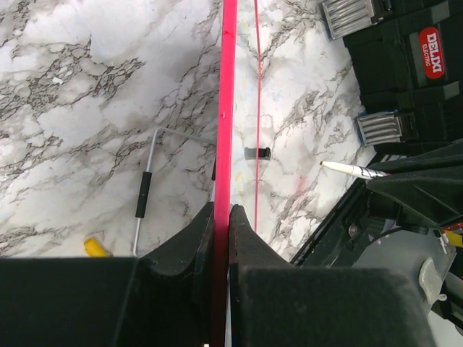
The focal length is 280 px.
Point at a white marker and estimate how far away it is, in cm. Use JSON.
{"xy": [357, 171], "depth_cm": 25.7}
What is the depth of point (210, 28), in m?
0.36
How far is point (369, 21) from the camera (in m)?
0.45
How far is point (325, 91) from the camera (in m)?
0.51
